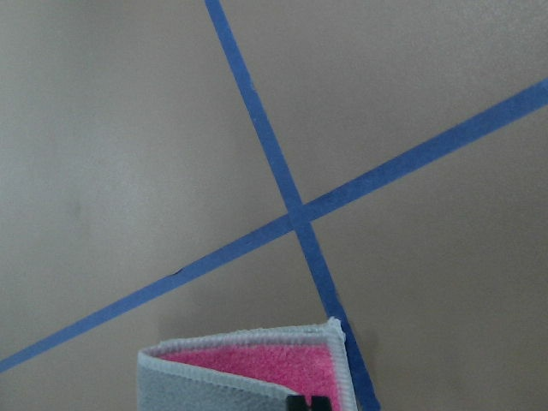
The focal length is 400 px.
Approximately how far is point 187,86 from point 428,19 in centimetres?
15.2

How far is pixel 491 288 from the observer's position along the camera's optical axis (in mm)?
166

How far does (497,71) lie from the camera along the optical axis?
0.561 ft

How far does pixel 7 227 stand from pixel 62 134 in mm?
112

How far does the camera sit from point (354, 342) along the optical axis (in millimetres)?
194

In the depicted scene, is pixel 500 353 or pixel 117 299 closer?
pixel 500 353

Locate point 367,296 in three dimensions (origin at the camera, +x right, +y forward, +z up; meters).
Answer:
(0.045, 0.192, -0.045)

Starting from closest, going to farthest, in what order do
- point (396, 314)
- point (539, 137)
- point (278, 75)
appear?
point (539, 137)
point (396, 314)
point (278, 75)

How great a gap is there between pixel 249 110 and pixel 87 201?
15.9 cm

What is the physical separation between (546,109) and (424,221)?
0.067 metres

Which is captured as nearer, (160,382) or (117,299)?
(160,382)

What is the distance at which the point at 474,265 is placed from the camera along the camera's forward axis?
0.558ft

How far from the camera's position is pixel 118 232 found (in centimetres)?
28.8

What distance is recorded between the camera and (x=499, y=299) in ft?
0.539

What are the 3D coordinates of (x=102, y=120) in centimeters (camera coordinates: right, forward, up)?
(-13.4, 30.8, 6.5)

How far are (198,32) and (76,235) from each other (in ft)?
0.597

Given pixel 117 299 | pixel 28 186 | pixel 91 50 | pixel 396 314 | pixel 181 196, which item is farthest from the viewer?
pixel 28 186

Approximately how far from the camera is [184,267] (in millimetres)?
253

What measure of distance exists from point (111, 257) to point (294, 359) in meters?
0.169

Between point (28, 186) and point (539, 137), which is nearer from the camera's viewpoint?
point (539, 137)

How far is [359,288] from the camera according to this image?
7.66 inches

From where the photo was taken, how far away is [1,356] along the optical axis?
13.95 inches

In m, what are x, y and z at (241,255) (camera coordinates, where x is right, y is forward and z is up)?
(-0.019, 0.231, -0.030)
